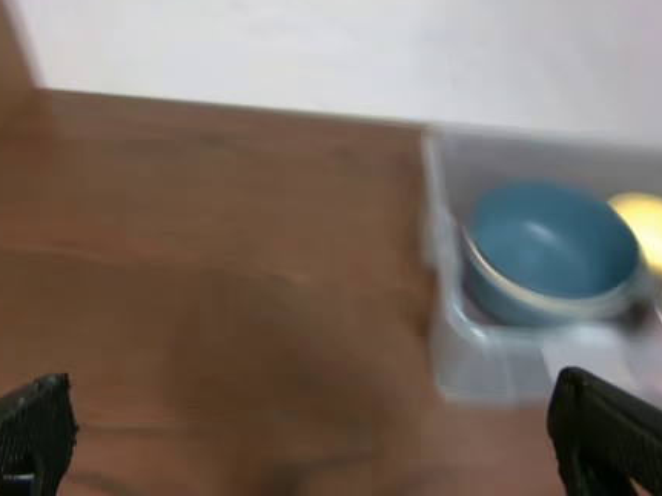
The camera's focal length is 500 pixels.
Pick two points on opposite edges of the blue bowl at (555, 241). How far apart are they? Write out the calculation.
Real span ≈ 16.6 cm
Edges: (472, 217), (639, 264)
Apparent span = sqrt((639 - 472)^2 + (264 - 217)^2) = 173 px
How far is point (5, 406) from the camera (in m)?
0.078
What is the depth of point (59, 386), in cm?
9.1
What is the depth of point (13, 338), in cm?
50.9
